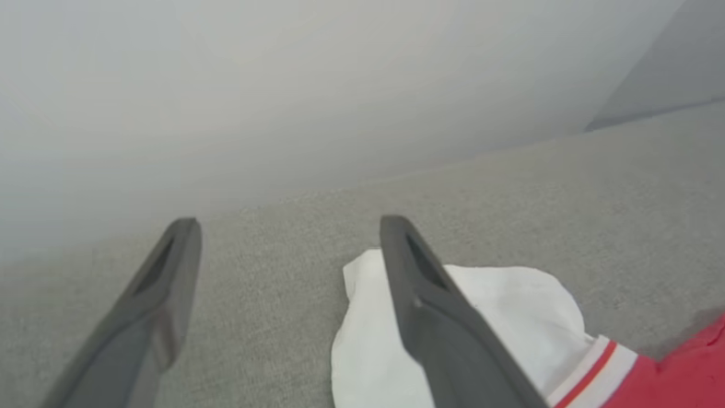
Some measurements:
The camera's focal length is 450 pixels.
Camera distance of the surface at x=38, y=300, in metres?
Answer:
About 0.23 metres
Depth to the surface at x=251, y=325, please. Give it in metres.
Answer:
About 0.24 metres
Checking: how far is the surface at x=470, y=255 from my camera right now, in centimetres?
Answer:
About 31 centimetres
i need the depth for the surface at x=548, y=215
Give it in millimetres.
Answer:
About 358 millimetres
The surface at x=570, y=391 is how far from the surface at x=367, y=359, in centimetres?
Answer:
About 11 centimetres
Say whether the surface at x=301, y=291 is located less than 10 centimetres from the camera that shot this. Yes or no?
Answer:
No
